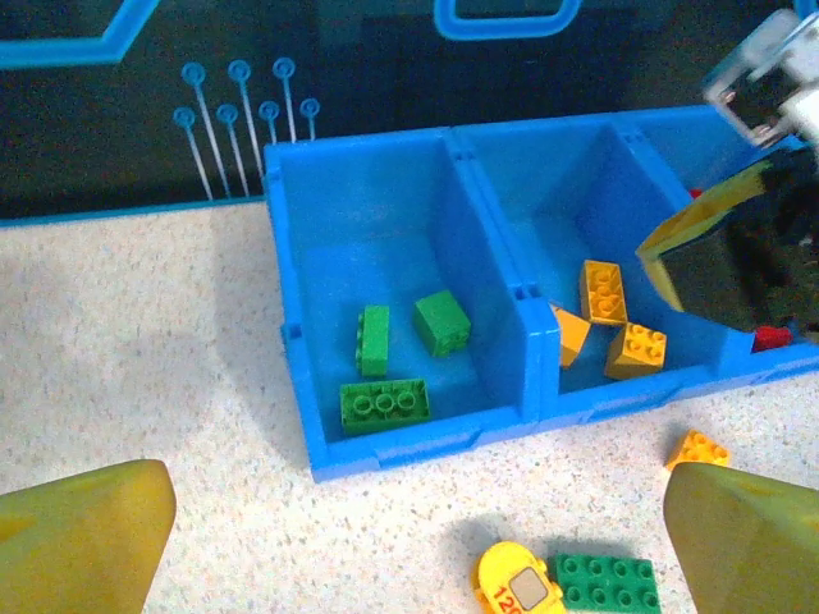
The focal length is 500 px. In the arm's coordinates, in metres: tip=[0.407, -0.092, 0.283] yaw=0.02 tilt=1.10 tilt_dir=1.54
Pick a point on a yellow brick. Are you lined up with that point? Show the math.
Yellow brick: at (602, 278)
Where the gripper would land if lowered straight down: (374, 612)
Gap right in the image ≈ 0.190 m
Gap up in the image ≈ 0.258 m
Image right, in the arm's axes = (cos(yaw), sin(yaw)) = (cos(0.02), sin(0.02)) = (1.000, 0.020)
Image up, in the arm's axes = (-sin(yaw), cos(yaw)) = (-0.020, 1.000)
Move = gap right · image right + gap up · image up = 0.190 · (1.000, 0.020) + 0.258 · (-0.020, 1.000) = (0.185, 0.262) m
Goal = tip + move = (0.407, -0.092) + (0.185, 0.262) = (0.592, 0.170) m
Length of the move = √(0.185² + 0.262²) = 0.321 m
Lined up (within 0.02 m)? 0.321 ≥ 0.02, so no
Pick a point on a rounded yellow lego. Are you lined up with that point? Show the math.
Rounded yellow lego: at (509, 582)
Where the gripper would land if lowered straight down: (374, 612)
Gap right in the image ≈ 0.080 m
Gap up in the image ≈ 0.014 m
Image right, in the arm's axes = (cos(yaw), sin(yaw)) = (cos(0.02), sin(0.02)) = (1.000, 0.020)
Image up, in the arm's axes = (-sin(yaw), cos(yaw)) = (-0.020, 1.000)
Move = gap right · image right + gap up · image up = 0.080 · (1.000, 0.020) + 0.014 · (-0.020, 1.000) = (0.080, 0.016) m
Goal = tip + move = (0.407, -0.092) + (0.080, 0.016) = (0.487, -0.076) m
Length of the move = √(0.080² + 0.016²) = 0.082 m
Lined up (within 0.02 m)? 0.082 ≥ 0.02, so no
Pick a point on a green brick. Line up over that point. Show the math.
Green brick: at (595, 582)
Where the gripper would land if lowered straight down: (374, 612)
Gap right in the image ≈ 0.138 m
Gap up in the image ≈ 0.017 m
Image right, in the arm's axes = (cos(yaw), sin(yaw)) = (cos(0.02), sin(0.02)) = (1.000, 0.020)
Image up, in the arm's axes = (-sin(yaw), cos(yaw)) = (-0.020, 1.000)
Move = gap right · image right + gap up · image up = 0.138 · (1.000, 0.020) + 0.017 · (-0.020, 1.000) = (0.138, 0.020) m
Goal = tip + move = (0.407, -0.092) + (0.138, 0.020) = (0.545, -0.072) m
Length of the move = √(0.138² + 0.020²) = 0.139 m
Lined up to begin with (within 0.02 m)? 0.139 ≥ 0.02, so no
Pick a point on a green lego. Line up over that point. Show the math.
Green lego: at (379, 406)
Where the gripper would land if lowered straight down: (374, 612)
Gap right in the image ≈ -0.003 m
Gap up in the image ≈ 0.131 m
Image right, in the arm's axes = (cos(yaw), sin(yaw)) = (cos(0.02), sin(0.02)) = (1.000, 0.020)
Image up, in the arm's axes = (-sin(yaw), cos(yaw)) = (-0.020, 1.000)
Move = gap right · image right + gap up · image up = -0.003 · (1.000, 0.020) + 0.131 · (-0.020, 1.000) = (-0.006, 0.131) m
Goal = tip + move = (0.407, -0.092) + (-0.006, 0.131) = (0.401, 0.039) m
Length of the move = √((-0.006)² + 0.131²) = 0.131 m
Lined up to begin with (within 0.02 m)? 0.131 ≥ 0.02, so no
